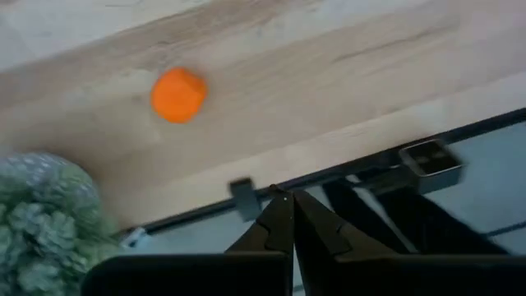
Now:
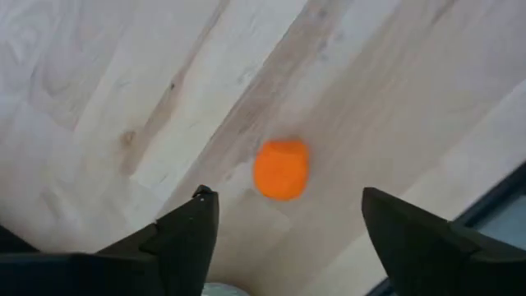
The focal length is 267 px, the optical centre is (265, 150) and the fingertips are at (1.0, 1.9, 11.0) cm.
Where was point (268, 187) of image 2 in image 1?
[161, 105]
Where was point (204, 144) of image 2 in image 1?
[115, 30]
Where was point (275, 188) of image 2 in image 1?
[166, 109]
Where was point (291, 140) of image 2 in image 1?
[198, 78]
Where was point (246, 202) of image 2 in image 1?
[130, 105]
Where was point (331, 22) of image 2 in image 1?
[281, 10]
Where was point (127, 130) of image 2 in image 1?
out of view
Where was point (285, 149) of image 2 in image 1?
[190, 82]
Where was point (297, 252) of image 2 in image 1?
[153, 164]
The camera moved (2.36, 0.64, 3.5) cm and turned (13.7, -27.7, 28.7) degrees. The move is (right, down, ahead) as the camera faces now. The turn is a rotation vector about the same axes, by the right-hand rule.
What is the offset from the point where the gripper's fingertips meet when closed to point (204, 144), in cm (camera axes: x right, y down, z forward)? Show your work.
Same point in image 1: (115, 30)
Lens distortion: small
Corrected for the turn = (115, 30) rotated by (-13.7, 27.7, -28.7) degrees = (240, 151)
Parallax in x = 240 - 204 = 36 px
Pixels from centre = 240 - 265 = -25 px
Depth = (focal length * move right - pixels from centre * move ahead) / parallax = (267 * 2.36 - (-25) * 3.5) / 36 = (630.12 - (-87.5)) / 36 = 717.62 / 36 = 19.9 cm
Right of the camera = (x - centre x) * depth / focal length = (204 - 265) * 19.9 / 267 = -4.5 cm
Down from the camera = (y - centre y) * depth / focal length = (144 - 150) * 19.9 / 267 = -0.4 cm
Offset = (right, down, depth) - fingertips = (-4.5, -0.4, 19.9) - (1.0, 1.9, 11.0) = (-5.5, -2.3, 8.9) cm
If I closed now, would that point be between the fingertips? no
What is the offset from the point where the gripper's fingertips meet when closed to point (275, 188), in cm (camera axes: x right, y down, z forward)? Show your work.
Same point in image 1: (166, 109)
Lens distortion: small
Corrected for the turn = (166, 109) rotated by (-13.7, 27.7, -28.7) degrees = (303, 191)
Parallax in x = 303 - 275 = 28 px
Pixels from centre = 303 - 265 = 38 px
Depth = (focal length * move right - pixels from centre * move ahead) / parallax = (267 * 2.36 - 38 * 3.5) / 28 = (630.12 - 133) / 28 = 497.12 / 28 = 17.8 cm
Right of the camera = (x - centre x) * depth / focal length = (275 - 265) * 17.8 / 267 = 0.7 cm
Down from the camera = (y - centre y) * depth / focal length = (188 - 150) * 17.8 / 267 = 2.5 cm
Offset = (right, down, depth) - fingertips = (0.7, 2.5, 17.8) - (1.0, 1.9, 11.0) = (-0.3, 0.6, 6.8) cm
If I closed now, would that point be between the fingertips? no
